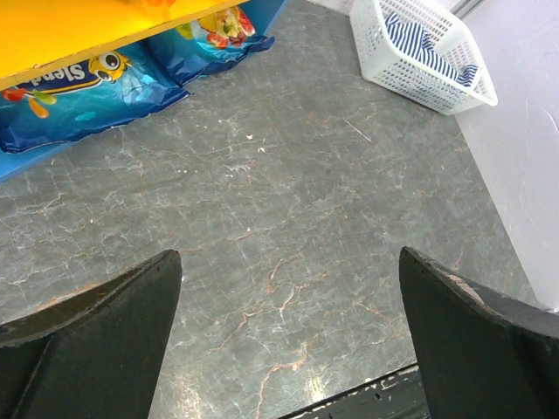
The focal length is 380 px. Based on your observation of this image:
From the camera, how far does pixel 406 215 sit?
0.643 metres

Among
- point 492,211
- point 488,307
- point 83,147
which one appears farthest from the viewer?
point 492,211

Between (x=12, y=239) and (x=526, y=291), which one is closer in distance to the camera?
(x=12, y=239)

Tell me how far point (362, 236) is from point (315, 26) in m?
0.438

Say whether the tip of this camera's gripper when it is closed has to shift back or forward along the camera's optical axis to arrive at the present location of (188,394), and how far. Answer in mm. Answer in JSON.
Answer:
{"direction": "forward", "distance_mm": 210}

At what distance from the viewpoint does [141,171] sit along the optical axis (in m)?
0.429

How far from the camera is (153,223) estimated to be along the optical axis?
411 millimetres

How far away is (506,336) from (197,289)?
14.34 inches

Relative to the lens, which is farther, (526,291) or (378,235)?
(526,291)

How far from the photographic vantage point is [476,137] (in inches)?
35.29

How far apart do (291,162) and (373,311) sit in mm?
240

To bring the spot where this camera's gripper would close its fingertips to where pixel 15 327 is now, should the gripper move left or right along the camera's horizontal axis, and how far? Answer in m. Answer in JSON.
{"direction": "left", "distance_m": 0.058}

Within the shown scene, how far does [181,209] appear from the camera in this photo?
0.435 metres

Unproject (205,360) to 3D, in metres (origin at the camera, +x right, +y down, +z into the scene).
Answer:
(-0.074, 0.152, 0.380)

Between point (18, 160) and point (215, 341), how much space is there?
25.7 centimetres

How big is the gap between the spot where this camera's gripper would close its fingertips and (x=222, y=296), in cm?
28.6

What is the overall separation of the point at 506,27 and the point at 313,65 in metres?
0.508

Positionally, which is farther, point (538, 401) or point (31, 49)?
point (31, 49)

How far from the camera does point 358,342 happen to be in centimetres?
48.4

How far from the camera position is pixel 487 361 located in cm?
8.0

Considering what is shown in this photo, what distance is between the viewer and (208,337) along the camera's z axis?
39.1 centimetres

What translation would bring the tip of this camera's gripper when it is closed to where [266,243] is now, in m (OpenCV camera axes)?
(-0.019, 0.023, 0.326)

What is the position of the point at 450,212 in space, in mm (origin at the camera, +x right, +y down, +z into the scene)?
(332, 6, 719)

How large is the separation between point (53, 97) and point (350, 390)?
1.481ft

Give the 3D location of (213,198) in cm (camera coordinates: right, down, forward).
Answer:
(-8.0, -1.3, 46.2)

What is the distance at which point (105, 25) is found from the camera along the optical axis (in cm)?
30.8

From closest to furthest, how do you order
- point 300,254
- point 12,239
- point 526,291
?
point 12,239 < point 300,254 < point 526,291
